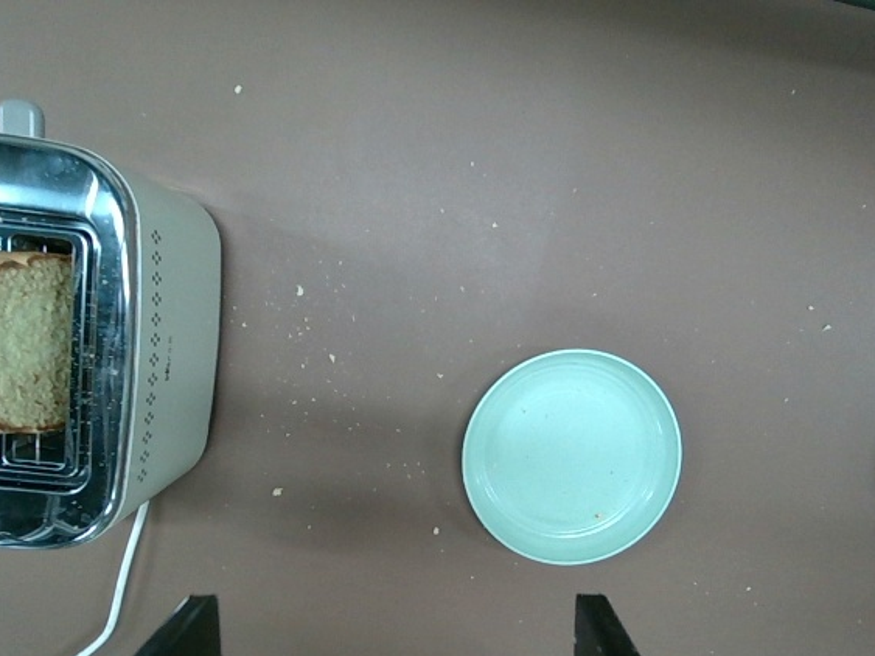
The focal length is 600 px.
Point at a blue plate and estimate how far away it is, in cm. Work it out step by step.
Location: (572, 443)
Opposite edges: (462, 457), (681, 457)
Apparent span = 681 - 462 = 219 px
True span ≈ 19.9 cm
Depth = focal length × true span / apparent span = 600 × 19.9 / 219 = 54.5 cm
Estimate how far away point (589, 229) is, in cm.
53.6
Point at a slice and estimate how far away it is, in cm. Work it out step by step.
Location: (5, 303)
Opposite edges: (5, 252), (5, 431)
Apparent span = 431 - 252 = 179 px
True span ≈ 10.0 cm
Depth = focal length × true span / apparent span = 600 × 10.0 / 179 = 33.5 cm
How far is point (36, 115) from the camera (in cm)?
39.2
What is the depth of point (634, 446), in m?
0.555
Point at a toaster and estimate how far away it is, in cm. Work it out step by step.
Location: (16, 190)
Opposite edges: (77, 148), (77, 543)
Apparent span = 543 - 148 = 395 px
True span ≈ 23.8 cm
Depth = focal length × true span / apparent span = 600 × 23.8 / 395 = 36.2 cm
